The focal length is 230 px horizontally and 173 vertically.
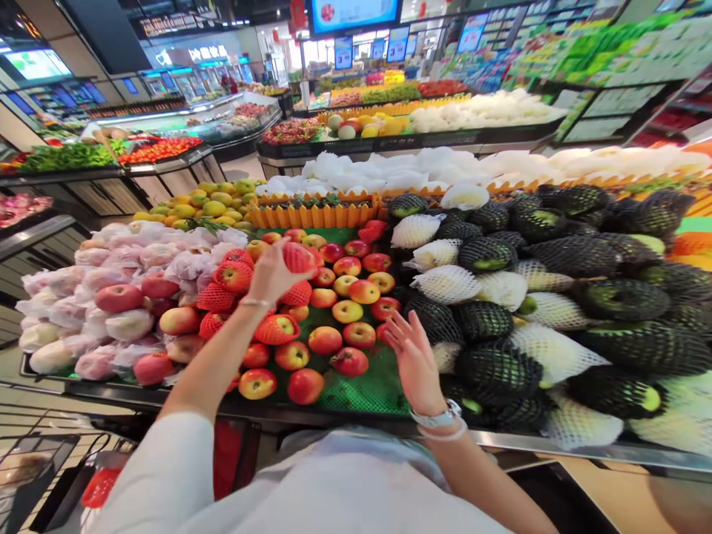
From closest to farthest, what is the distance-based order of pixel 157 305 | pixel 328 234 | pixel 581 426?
pixel 581 426 < pixel 157 305 < pixel 328 234

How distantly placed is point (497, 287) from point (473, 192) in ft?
1.12

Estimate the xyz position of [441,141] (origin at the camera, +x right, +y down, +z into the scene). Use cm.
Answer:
(72.6, -148.8, 233.6)

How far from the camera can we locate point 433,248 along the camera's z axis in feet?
1.78

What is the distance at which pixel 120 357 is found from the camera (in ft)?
1.30

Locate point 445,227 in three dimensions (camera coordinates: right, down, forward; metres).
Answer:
(0.192, -0.115, 0.581)

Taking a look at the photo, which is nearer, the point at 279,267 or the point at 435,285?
the point at 279,267

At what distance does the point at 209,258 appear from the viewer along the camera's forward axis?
0.52 meters

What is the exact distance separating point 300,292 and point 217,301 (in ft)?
0.60

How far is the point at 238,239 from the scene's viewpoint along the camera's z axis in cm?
60.7

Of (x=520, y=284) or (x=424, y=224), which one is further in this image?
(x=424, y=224)

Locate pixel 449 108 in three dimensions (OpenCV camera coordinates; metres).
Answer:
(0.786, -1.856, 2.325)

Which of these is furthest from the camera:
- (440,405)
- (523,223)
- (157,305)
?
(523,223)

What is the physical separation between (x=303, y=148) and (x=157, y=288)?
2.35 meters

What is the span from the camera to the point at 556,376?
413mm

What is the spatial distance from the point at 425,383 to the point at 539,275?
14.61 inches

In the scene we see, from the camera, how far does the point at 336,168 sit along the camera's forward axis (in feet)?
3.00

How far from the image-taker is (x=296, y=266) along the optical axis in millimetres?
357

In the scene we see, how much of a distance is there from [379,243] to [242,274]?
434 millimetres

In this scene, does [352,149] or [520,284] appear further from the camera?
[352,149]

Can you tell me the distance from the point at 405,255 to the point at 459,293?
0.18 m

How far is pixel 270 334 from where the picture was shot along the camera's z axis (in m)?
0.42

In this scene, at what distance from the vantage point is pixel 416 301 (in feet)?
1.64
